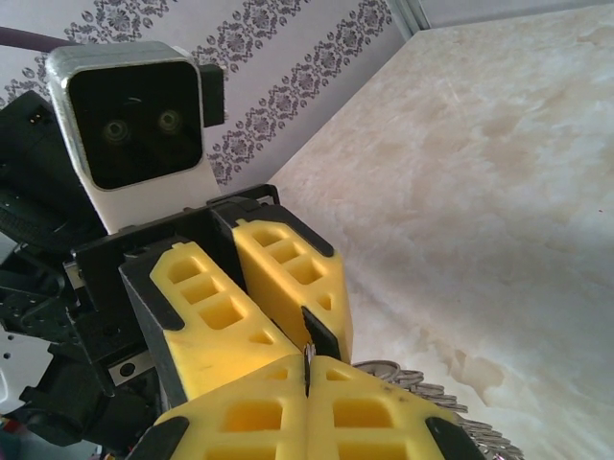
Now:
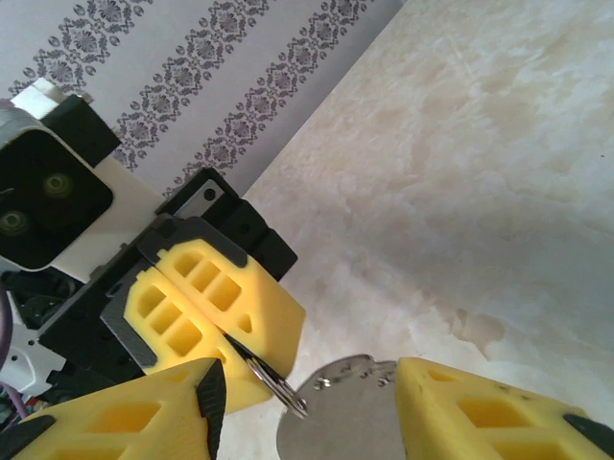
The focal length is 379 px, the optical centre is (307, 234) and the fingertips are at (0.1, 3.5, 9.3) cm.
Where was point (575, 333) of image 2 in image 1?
[574, 385]
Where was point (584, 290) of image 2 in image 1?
[584, 343]
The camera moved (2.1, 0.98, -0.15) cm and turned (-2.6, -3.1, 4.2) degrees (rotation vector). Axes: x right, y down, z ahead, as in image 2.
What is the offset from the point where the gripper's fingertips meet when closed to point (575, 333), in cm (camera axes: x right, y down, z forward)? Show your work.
Same point in image 1: (574, 385)
Lens distortion: small
Corrected for the turn = (574, 385) rotated by (2.6, 3.1, -4.2) degrees = (611, 350)
Shift in x = 611 - 575 = 36 px
Pixels from centre = 611 - 307 = 304 px
Depth = (focal length · move right - pixels from centre · move ahead) / shift = (379 · 2.1 - 304 · (-0.15)) / 36 = (795.9 - (-45.6)) / 36 = 841.5 / 36 = 23.4 cm
Right of the camera ≈ 16.8 cm
Down from the camera ≈ 6.3 cm
Offset = (right, down, depth) - fingertips = (16.8, 6.3, 23.4) - (0.1, 3.5, 9.3) = (16.7, 2.8, 14.1) cm
Between the fingers? no
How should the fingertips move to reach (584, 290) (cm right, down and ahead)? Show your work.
Same point in image 1: (584, 343)
Lens distortion: small
Corrected for the turn = (584, 343) rotated by (2.6, 3.1, -4.2) degrees = (620, 307)
Shift in x = 620 - 584 = 36 px
Pixels from centre = 620 - 307 = 313 px
Depth = (focal length · move right - pixels from centre · move ahead) / shift = (379 · 2.1 - 313 · (-0.15)) / 36 = (795.9 - (-46.95)) / 36 = 842.85 / 36 = 23.4 cm
Right of the camera ≈ 17.4 cm
Down from the camera ≈ 3.6 cm
Offset = (right, down, depth) - fingertips = (17.4, 3.6, 23.4) - (0.1, 3.5, 9.3) = (17.3, 0.1, 14.1) cm
Between the fingers? no
